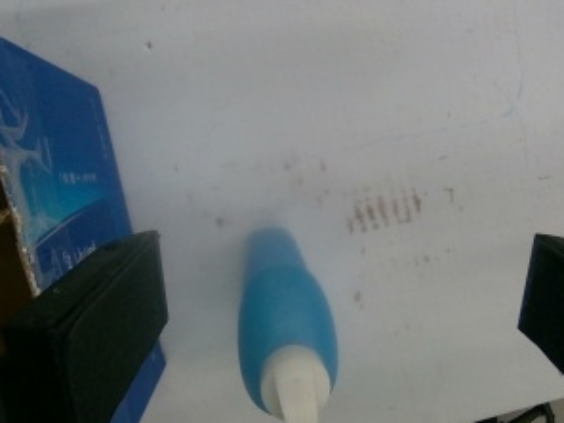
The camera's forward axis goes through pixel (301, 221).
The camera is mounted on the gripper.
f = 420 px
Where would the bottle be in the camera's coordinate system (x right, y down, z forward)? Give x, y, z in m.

(-0.006, 0.060, 0.208)

